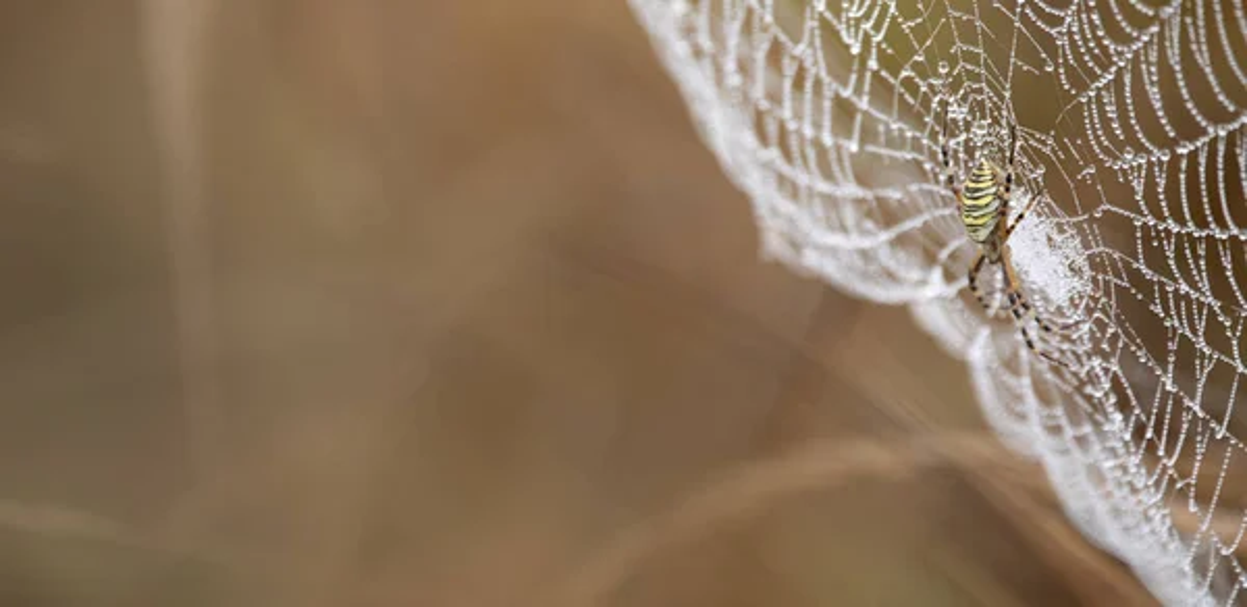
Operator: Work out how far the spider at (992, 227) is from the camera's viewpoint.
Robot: 0.221 metres.
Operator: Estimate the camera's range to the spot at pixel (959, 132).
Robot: 0.234 metres.
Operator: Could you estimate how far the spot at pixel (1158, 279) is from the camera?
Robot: 0.216 metres.
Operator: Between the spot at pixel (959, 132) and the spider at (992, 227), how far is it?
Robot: 0.019 metres.
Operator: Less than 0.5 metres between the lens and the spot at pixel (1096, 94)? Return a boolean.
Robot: True
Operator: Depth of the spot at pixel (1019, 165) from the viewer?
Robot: 0.220 metres.
